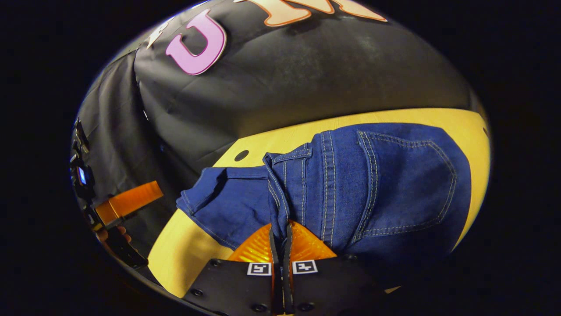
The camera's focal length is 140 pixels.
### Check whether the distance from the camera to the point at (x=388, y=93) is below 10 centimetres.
no

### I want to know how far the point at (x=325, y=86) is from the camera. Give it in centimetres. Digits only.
32.2

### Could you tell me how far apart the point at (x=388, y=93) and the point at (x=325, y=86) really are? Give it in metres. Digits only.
0.192

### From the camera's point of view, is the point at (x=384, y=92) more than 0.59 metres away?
no

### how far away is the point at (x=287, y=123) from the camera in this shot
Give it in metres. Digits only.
0.453

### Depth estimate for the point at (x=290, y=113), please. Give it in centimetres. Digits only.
42.3

